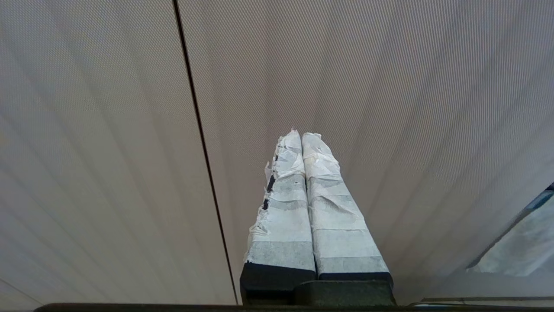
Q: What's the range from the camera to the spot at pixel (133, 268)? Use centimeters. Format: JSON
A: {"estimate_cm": 68}
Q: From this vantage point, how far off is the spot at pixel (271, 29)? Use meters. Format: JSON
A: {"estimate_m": 0.28}
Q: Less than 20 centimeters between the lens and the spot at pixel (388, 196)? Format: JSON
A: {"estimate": false}
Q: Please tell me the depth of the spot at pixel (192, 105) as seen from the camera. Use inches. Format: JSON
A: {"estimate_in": 13}
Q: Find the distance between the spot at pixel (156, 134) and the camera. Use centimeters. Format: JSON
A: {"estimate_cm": 37}
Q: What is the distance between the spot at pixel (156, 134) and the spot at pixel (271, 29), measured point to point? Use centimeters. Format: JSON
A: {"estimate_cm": 20}
